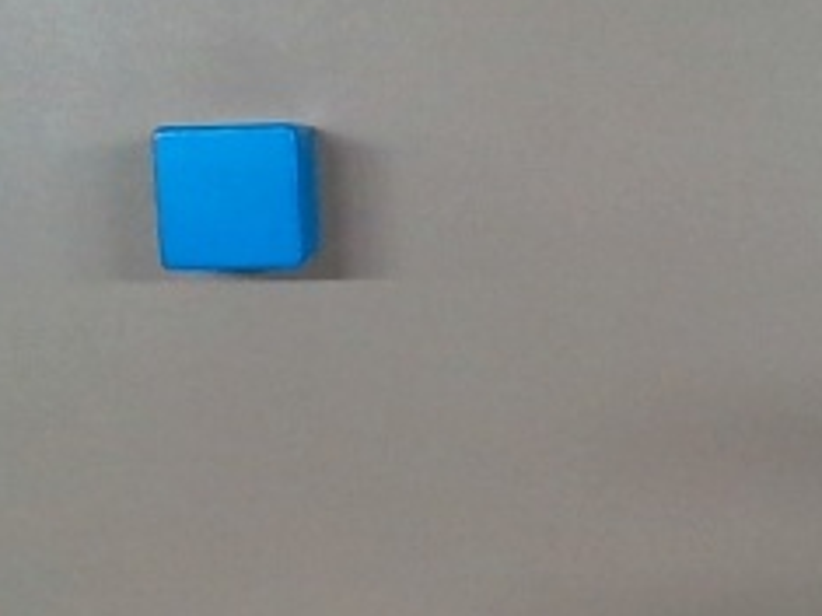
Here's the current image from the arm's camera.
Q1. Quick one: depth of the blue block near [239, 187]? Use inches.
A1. 18.2

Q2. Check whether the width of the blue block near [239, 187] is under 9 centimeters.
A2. Yes

